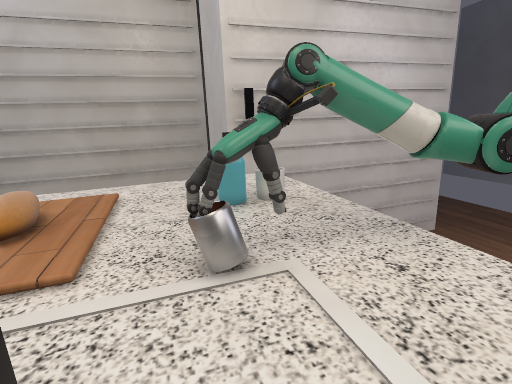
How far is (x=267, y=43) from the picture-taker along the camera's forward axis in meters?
1.945

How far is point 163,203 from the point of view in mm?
930

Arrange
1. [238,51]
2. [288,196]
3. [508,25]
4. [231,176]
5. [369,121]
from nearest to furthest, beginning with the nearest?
[369,121]
[231,176]
[288,196]
[238,51]
[508,25]

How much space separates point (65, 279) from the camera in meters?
0.462

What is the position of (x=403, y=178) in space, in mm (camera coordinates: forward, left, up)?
(2593, -1346, 123)

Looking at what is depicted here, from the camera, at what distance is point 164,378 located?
0.285 m

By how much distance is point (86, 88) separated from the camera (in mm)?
2320

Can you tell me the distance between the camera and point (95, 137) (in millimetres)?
2415

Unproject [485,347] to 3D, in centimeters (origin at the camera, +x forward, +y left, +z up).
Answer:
(30.5, -24.7, -16.7)

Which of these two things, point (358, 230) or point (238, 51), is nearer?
point (358, 230)

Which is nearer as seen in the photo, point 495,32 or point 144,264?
point 144,264

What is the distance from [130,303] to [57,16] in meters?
2.666

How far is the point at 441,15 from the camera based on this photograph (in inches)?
92.54

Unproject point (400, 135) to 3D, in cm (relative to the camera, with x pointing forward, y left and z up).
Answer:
(49.1, -25.0, 9.8)

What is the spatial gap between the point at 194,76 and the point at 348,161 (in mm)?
1542

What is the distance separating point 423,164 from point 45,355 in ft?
9.706

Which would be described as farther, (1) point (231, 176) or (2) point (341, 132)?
(2) point (341, 132)

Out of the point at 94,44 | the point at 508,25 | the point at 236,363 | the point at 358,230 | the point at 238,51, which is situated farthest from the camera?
the point at 508,25

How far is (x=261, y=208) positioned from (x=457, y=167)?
6.084 meters

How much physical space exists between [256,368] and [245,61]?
1950mm

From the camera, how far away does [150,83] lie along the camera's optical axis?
246.2 cm

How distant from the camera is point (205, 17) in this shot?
2.242 m

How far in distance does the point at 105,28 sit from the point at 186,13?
26.30 inches
